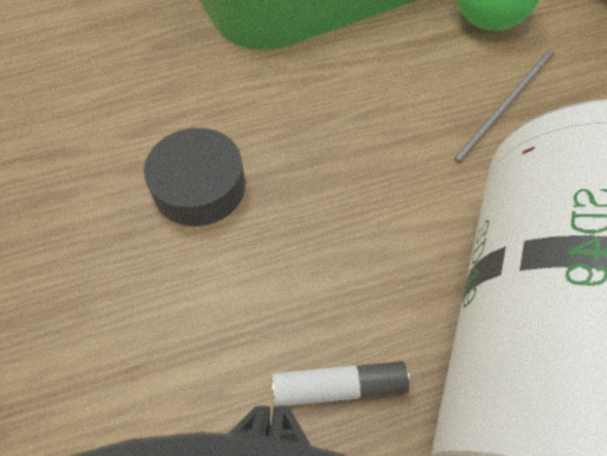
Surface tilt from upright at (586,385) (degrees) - 65 deg
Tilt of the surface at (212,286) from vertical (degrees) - 90 deg
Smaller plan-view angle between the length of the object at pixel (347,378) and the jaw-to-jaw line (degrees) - 5 deg
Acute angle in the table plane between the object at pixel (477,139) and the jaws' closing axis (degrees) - 49 deg
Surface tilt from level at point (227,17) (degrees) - 89 deg
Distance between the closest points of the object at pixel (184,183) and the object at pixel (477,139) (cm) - 8.9 cm
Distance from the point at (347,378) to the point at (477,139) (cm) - 12.0 cm
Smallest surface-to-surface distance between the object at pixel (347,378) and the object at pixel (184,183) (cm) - 6.6 cm
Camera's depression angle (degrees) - 60 deg
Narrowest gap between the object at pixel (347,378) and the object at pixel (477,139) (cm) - 9.2 cm
